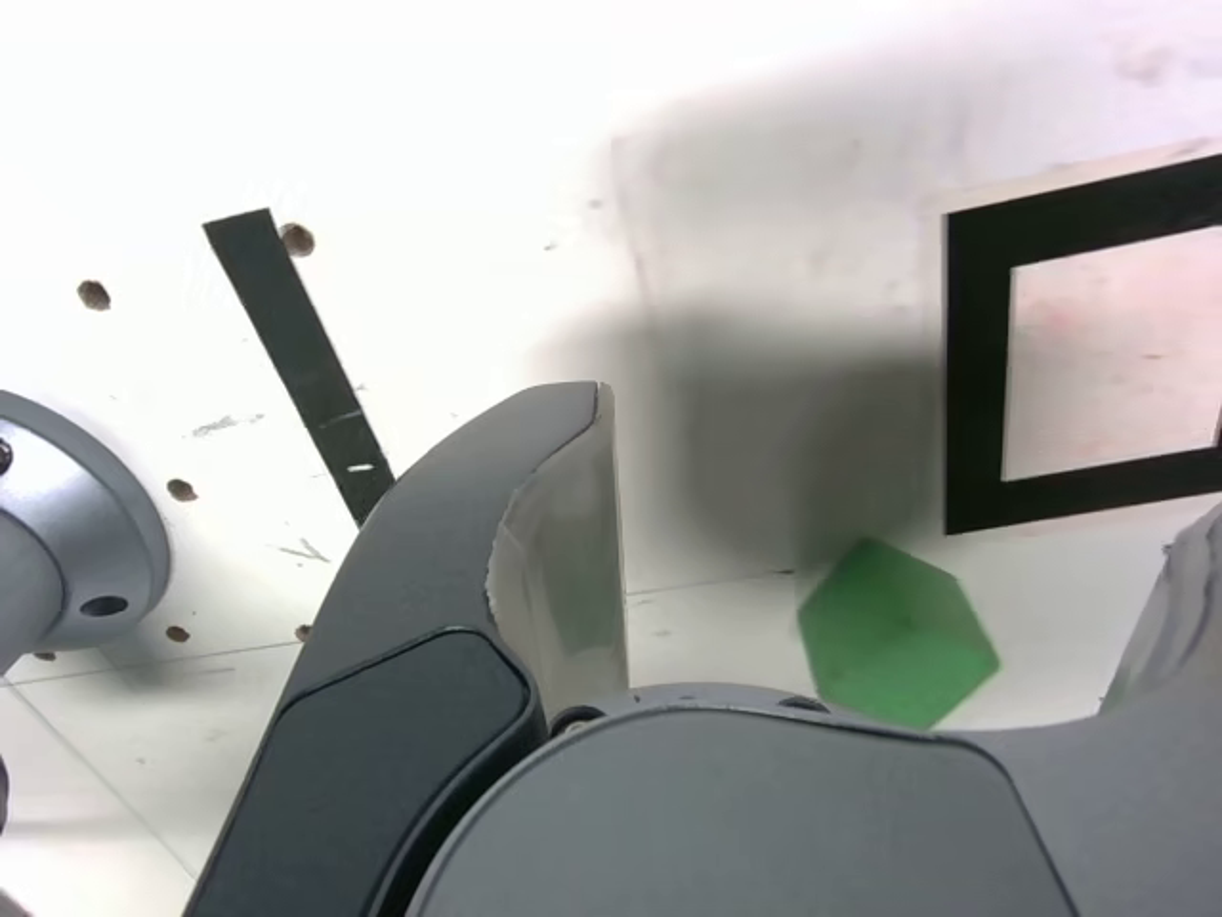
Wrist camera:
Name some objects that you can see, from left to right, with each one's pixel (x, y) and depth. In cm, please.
1. black tape strip: [249, 249]; 20.1 cm
2. green cube: [888, 635]; 21.4 cm
3. black square frame: [984, 245]; 19.4 cm

